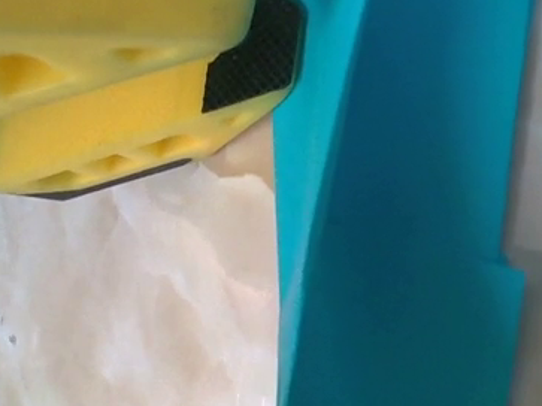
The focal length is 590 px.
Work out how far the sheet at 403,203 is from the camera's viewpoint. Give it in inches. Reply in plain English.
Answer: The sheet at 403,203 sits 3.2 in from the camera.
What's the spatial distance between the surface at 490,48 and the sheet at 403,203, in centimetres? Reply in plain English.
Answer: The straight-line distance between the surface at 490,48 and the sheet at 403,203 is 2.4 cm.
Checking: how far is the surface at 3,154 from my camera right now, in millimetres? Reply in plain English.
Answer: The estimated depth of the surface at 3,154 from the camera is 115 mm.
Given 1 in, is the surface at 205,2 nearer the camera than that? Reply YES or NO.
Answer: NO
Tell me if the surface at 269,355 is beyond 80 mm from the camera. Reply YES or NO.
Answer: YES
